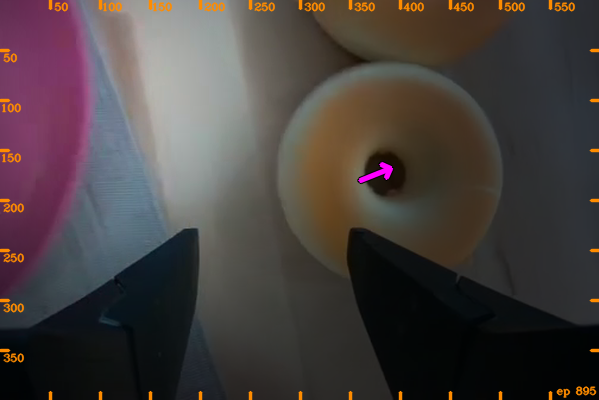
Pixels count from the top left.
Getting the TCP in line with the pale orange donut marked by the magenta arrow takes 46 millimetres to the right and 8 millimetres up.
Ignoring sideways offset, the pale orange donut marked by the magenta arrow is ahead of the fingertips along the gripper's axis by 47 millimetres.
